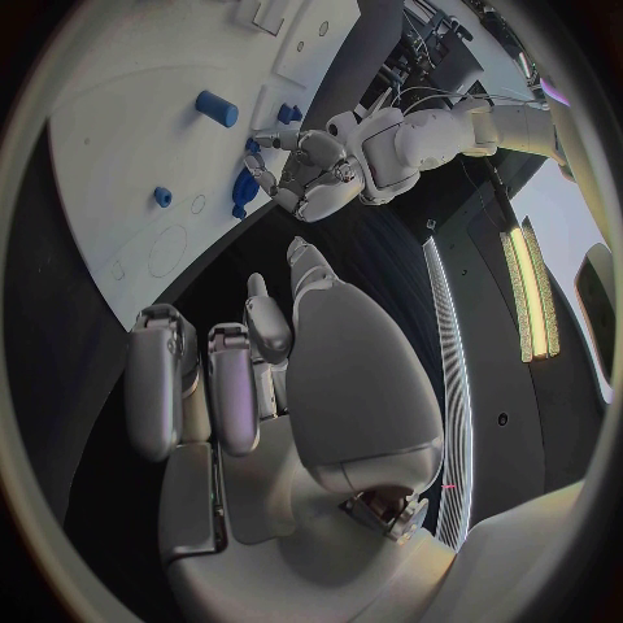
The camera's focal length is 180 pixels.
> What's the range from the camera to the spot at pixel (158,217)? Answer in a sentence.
The depth of the spot at pixel (158,217) is 5.2 inches.
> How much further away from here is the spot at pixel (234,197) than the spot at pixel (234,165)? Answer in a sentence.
The offset in depth of the spot at pixel (234,197) relative to the spot at pixel (234,165) is 1.7 inches.
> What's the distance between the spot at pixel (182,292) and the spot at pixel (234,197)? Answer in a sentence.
Measured point to point, the spot at pixel (182,292) and the spot at pixel (234,197) are 6.5 inches apart.
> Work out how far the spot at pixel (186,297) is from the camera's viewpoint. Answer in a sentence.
In this image, the depth of the spot at pixel (186,297) is roughly 11.4 inches.
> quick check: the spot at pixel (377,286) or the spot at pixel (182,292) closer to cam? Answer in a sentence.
Measured from the camera, the closer of the spot at pixel (377,286) and the spot at pixel (182,292) is the spot at pixel (182,292).
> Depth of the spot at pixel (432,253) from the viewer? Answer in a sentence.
The spot at pixel (432,253) is at a depth of 102.6 inches.
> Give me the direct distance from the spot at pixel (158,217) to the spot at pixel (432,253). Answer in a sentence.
The distance separating the spot at pixel (158,217) and the spot at pixel (432,253) is roughly 138.7 inches.
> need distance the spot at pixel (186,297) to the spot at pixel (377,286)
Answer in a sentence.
As the crow flies, the spot at pixel (186,297) to the spot at pixel (377,286) is 47.3 inches.
